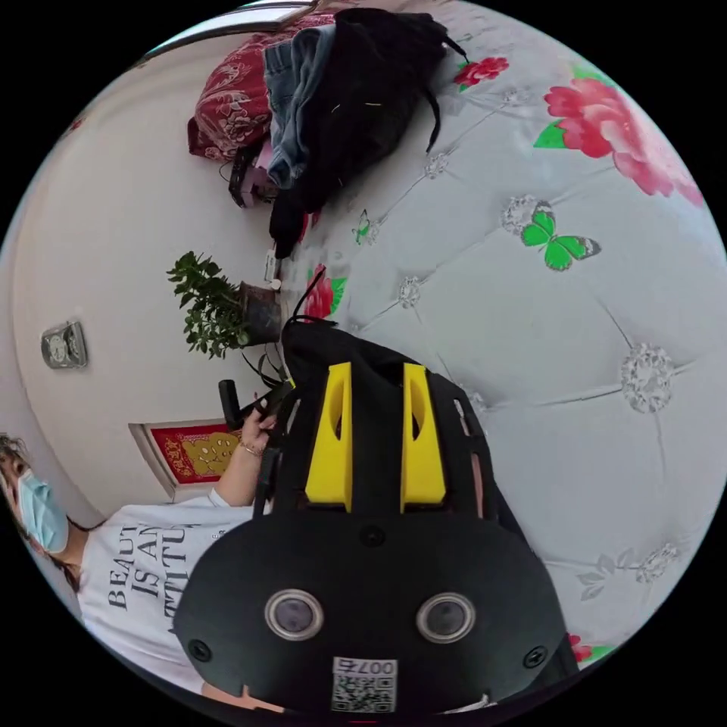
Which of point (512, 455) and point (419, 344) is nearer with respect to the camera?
point (512, 455)

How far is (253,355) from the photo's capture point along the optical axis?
3.975ft

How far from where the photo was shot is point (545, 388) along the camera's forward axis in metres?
0.10

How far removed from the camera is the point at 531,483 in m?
0.10

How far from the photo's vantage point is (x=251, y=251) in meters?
0.98

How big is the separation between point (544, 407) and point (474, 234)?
131mm

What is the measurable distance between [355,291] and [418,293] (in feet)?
0.44

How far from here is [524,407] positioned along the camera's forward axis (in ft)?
0.35

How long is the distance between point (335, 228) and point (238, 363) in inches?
46.31

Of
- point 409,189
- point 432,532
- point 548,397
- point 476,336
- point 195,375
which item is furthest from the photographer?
point 195,375

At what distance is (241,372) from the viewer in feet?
4.10

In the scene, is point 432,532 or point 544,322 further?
point 544,322

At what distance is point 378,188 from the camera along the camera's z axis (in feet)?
0.76

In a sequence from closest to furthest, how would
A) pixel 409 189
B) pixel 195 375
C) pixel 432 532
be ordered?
1. pixel 432 532
2. pixel 409 189
3. pixel 195 375

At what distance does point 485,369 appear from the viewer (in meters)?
0.13

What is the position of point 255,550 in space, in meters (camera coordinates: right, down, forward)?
(-0.028, 0.046, 0.039)

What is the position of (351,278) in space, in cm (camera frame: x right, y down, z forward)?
(-1.9, -14.2, 30.5)

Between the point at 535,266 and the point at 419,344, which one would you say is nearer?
the point at 535,266

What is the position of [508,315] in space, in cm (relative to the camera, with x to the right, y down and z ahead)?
(9.3, -3.6, 11.5)

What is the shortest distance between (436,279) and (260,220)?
1238 mm

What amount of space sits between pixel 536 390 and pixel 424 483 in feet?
0.31

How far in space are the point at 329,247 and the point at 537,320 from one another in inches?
15.88

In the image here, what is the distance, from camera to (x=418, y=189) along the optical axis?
171 millimetres
